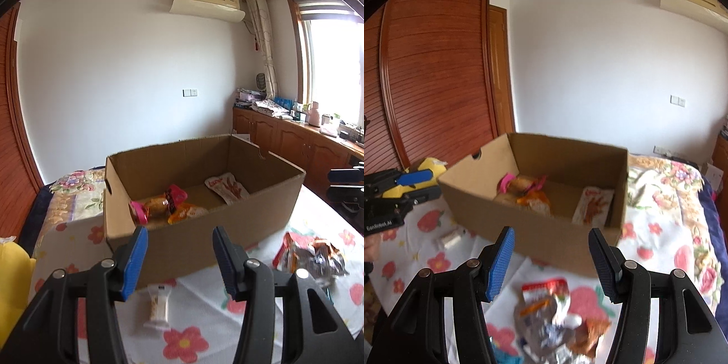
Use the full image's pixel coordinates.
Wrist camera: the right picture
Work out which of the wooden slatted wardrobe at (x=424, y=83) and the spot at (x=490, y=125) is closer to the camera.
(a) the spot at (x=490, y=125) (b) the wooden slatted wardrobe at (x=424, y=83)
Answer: b
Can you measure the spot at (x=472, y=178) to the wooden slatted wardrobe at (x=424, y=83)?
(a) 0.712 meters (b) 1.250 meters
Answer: a
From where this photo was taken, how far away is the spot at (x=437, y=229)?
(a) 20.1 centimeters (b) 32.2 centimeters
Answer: b
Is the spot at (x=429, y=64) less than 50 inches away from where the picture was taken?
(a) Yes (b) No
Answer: a
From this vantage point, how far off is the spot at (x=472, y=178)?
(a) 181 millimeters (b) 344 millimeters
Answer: b
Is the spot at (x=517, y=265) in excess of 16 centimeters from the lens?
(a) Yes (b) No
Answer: a
